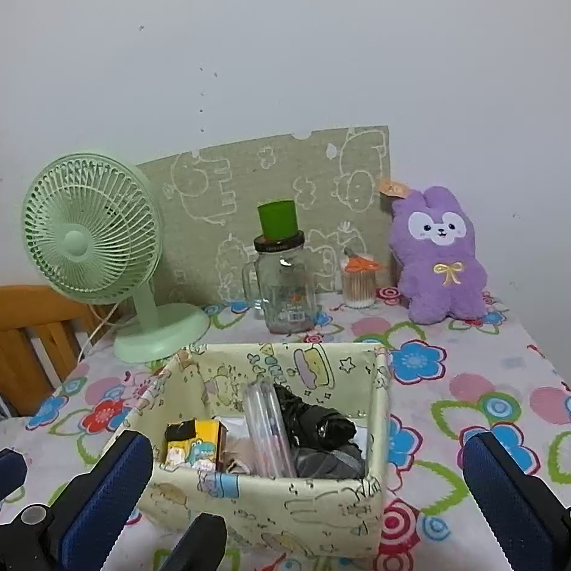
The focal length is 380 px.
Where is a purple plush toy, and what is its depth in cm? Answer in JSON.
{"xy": [432, 239], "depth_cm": 51.5}
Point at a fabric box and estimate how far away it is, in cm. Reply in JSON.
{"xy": [311, 517], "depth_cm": 20.9}
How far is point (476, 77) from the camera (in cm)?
47.8
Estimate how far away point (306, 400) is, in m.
0.351
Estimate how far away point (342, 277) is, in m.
0.593
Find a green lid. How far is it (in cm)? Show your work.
Position in the image: (277, 217)
Edge pixels: (275, 201), (282, 238)
Size in the image = √((282 − 275)² + (238 − 201)²) = 38 px
Real size ≈ 5.2 cm
Depth = focal length × real size ÷ size in the image = 380 × 5.2 ÷ 38 = 52.0 cm
